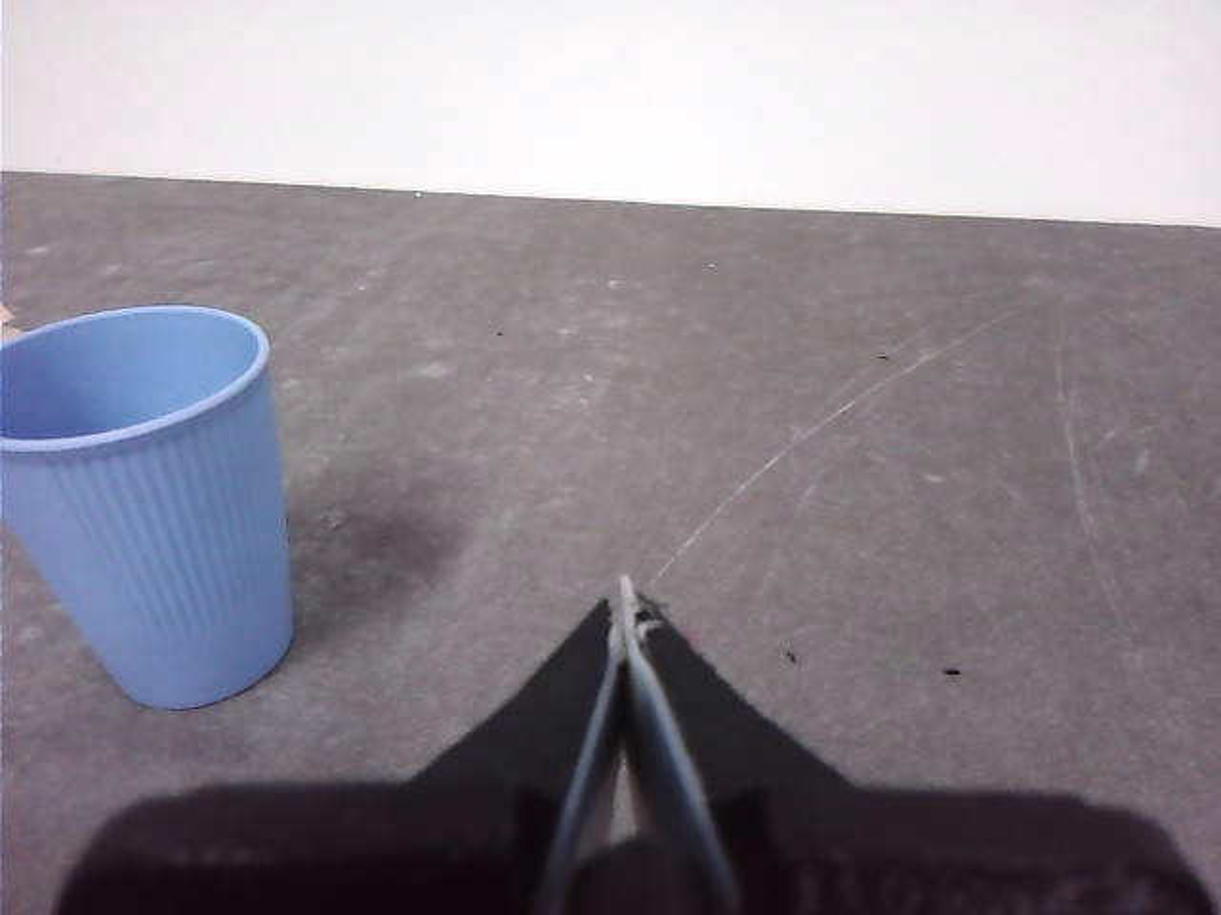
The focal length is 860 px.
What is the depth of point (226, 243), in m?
0.63
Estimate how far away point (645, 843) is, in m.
0.10
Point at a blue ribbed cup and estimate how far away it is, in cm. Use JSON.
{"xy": [142, 485], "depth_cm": 22.1}
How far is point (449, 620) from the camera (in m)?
0.31
